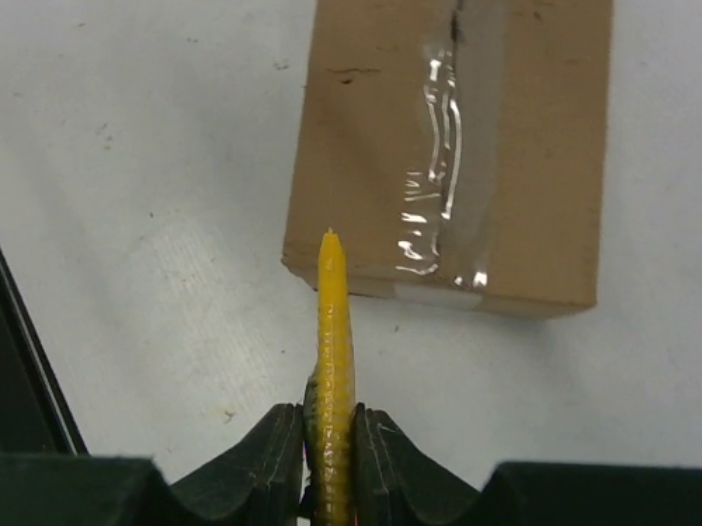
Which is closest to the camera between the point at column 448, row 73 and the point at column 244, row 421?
point at column 448, row 73
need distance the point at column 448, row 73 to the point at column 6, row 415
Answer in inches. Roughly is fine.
15
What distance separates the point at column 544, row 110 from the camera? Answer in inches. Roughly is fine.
11
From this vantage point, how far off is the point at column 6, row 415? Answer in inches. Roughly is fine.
16
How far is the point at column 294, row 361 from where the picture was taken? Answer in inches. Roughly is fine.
15
